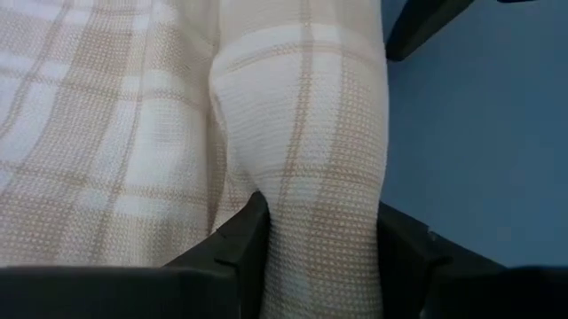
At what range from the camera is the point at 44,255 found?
102 millimetres

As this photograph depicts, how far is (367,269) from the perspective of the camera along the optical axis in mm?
81

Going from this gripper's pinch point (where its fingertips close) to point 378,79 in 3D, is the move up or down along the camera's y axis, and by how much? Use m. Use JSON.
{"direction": "up", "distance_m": 0.048}

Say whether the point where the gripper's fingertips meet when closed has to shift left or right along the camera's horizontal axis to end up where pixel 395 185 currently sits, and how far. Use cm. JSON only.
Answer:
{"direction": "right", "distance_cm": 4.7}

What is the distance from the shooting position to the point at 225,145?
0.12 metres

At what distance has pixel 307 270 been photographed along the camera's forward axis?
0.273 ft

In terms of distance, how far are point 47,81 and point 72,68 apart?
1.1 cm

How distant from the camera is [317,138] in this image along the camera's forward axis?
0.289 feet

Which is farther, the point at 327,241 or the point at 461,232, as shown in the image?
the point at 461,232

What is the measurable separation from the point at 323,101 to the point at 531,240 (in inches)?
6.41

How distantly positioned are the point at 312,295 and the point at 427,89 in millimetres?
145

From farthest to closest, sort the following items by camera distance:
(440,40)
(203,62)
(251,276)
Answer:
(440,40) → (203,62) → (251,276)

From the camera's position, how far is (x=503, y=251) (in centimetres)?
15.8

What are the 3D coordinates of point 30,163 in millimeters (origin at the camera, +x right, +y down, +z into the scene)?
(-97, 0, 108)

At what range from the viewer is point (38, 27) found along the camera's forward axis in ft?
0.42

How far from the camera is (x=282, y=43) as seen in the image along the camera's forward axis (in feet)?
0.33

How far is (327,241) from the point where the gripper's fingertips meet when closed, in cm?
2.7

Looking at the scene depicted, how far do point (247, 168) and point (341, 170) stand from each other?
35mm

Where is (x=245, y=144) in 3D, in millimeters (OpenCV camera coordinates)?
(-15, -6, 103)

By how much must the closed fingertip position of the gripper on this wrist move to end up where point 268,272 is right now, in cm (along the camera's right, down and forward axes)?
(-1.6, 1.5, -2.0)

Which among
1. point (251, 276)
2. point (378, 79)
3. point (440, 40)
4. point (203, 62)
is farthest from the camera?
point (440, 40)

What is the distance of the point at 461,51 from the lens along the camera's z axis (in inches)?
7.31

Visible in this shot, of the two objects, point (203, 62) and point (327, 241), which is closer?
point (327, 241)

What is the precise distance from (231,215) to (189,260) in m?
0.05

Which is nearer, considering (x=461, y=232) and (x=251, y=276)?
(x=251, y=276)

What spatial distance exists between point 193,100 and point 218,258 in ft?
0.27

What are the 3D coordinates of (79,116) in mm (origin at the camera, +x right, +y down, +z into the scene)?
(-86, -19, 119)
